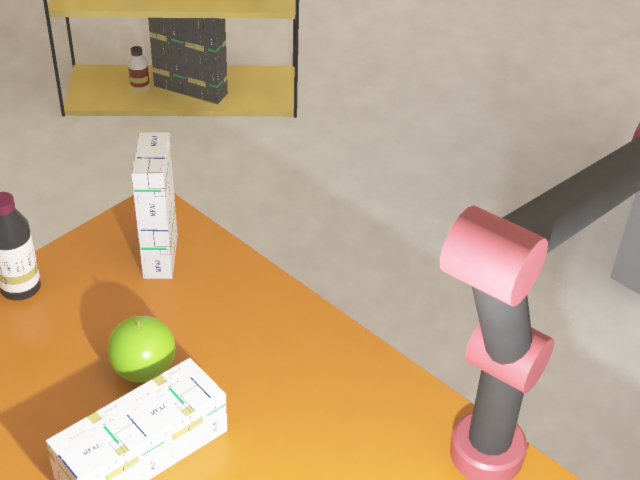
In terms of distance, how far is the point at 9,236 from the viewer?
1.349m

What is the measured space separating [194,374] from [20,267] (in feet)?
0.991

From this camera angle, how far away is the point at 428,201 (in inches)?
100.74

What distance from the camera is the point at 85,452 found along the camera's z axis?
116.1cm

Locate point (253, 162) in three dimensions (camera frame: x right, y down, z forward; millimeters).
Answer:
(-163, -190, 2649)

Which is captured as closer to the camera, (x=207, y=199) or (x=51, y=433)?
(x=51, y=433)

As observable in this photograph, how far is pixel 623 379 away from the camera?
2.167 m

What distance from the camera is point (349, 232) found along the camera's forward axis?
246.9 centimetres

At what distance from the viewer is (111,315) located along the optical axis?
1406 millimetres

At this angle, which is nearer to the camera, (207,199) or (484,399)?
(484,399)

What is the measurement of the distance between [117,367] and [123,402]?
0.084m

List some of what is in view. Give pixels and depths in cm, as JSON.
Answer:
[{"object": "box", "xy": [155, 204], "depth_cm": 136.9}]

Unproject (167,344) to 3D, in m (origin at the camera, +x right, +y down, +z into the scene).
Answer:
(-0.183, 0.126, 1.295)

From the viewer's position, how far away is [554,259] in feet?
7.948

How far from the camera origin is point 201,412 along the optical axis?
3.990 ft

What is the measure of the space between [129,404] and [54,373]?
167 mm

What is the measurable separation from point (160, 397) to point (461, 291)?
1223 millimetres
